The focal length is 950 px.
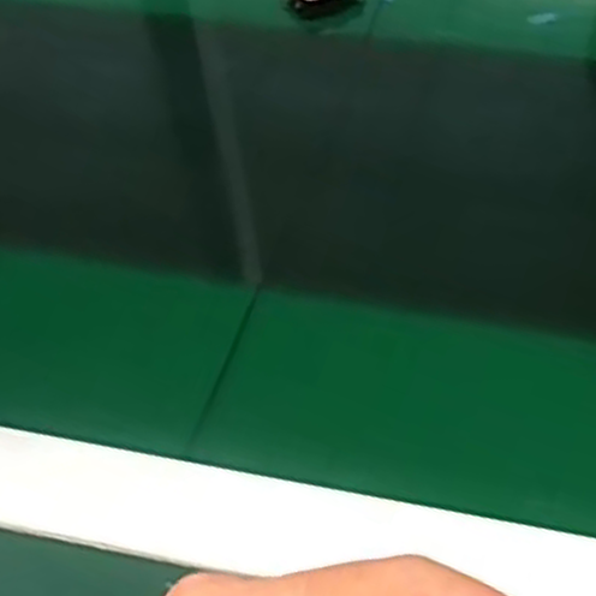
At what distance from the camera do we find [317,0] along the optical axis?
588 millimetres

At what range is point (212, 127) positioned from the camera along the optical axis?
798 mm

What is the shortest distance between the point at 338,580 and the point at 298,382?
196 mm

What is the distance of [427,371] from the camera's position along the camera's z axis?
0.41 m

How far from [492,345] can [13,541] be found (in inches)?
8.10

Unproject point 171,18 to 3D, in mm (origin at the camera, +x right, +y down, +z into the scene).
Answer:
(-92, -205, 709)

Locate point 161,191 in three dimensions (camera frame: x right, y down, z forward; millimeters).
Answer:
(-116, -92, 836)

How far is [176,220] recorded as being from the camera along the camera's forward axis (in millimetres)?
850

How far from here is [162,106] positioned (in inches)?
31.02

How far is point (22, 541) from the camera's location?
370mm

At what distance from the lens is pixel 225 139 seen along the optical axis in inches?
32.12

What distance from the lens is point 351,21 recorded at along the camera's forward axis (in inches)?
23.58

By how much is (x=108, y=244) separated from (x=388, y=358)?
0.49 meters

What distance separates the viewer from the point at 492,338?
404 mm

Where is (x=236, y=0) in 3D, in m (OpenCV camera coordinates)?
(-0.046, -0.224, 0.725)
